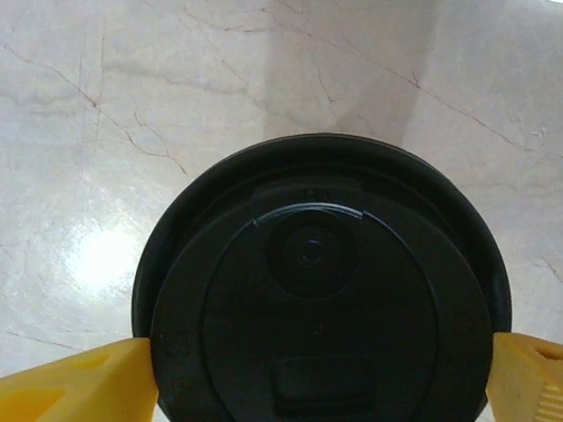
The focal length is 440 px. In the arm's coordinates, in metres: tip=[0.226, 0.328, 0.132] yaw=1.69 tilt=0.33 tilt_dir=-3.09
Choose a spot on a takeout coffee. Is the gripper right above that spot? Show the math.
Takeout coffee: at (319, 295)
Where the gripper would land: (320, 361)
Error right in the image ≈ 0.000 m
Error up in the image ≈ 0.015 m
Image right, in the arm's axes = (cos(yaw), sin(yaw)) = (cos(1.69), sin(1.69)) = (-0.119, 0.993)
Image up, in the arm's axes = (-sin(yaw), cos(yaw)) = (-0.993, -0.119)
Move = error right × image right + error up × image up = 0.000 × (-0.119, 0.993) + 0.015 × (-0.993, -0.119) = (-0.015, -0.002) m
New position = tip + move = (0.226, 0.328) + (-0.015, -0.002) = (0.211, 0.326) m
Length of the move = √((-0.015)² + (-0.002)²) = 0.015 m
Lined up (within 0.02 m)? 0.015 < 0.02, so yes
